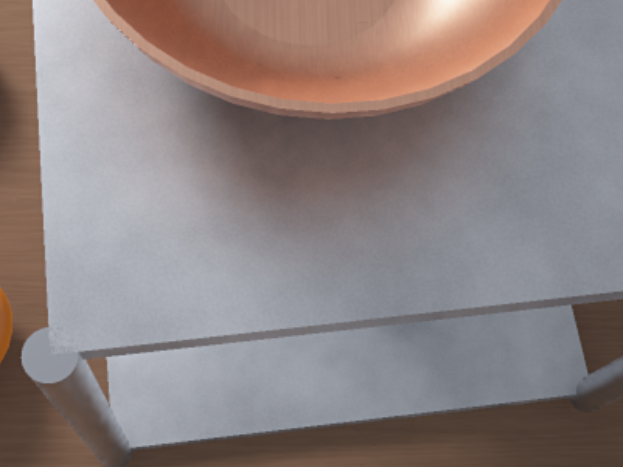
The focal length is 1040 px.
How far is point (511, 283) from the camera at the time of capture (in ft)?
1.110

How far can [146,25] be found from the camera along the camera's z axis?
1.069 feet

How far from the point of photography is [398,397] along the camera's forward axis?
55.7cm

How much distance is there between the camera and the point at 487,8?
0.345m

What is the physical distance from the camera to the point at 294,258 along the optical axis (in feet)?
1.096

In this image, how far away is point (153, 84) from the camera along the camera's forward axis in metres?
0.349

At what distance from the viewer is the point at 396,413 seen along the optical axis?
55.4cm
